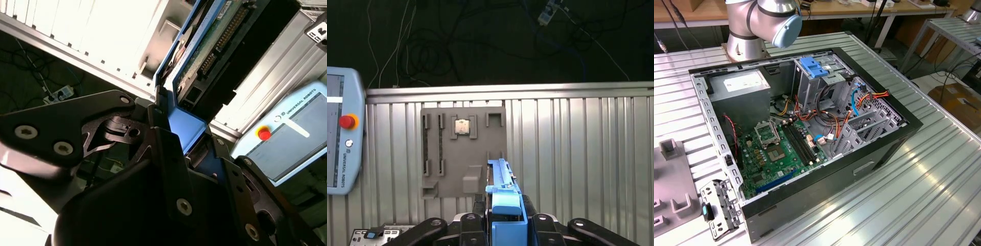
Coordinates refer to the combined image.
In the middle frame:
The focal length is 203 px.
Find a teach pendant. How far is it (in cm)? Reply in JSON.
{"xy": [340, 138], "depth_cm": 46.0}
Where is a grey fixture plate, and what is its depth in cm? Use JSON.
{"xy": [462, 148], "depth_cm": 48.5}
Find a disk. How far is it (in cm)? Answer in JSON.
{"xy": [501, 176], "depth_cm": 17.8}
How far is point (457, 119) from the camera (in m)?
0.477
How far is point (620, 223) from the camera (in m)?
0.493
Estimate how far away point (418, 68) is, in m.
1.324
